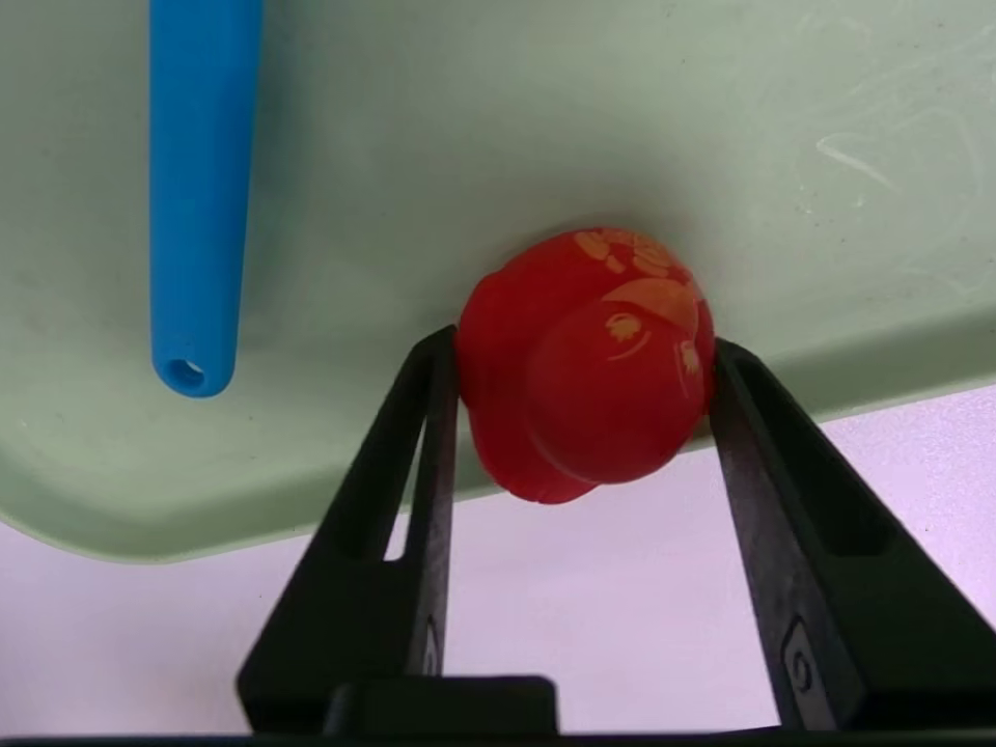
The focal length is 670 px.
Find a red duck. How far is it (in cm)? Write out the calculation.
Location: (589, 364)
Opposite edges: (548, 238), (625, 482)
Apparent span = √((625 - 548)² + (482 - 238)²) = 256 px
Actual span ≈ 4.6 cm
Depth = focal length × actual span / apparent span = 670 × 4.6 / 256 = 12.0 cm
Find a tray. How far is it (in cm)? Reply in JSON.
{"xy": [797, 156], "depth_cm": 11.0}
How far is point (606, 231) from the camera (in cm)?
11.6
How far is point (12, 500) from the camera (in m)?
0.16
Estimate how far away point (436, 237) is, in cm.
12.1
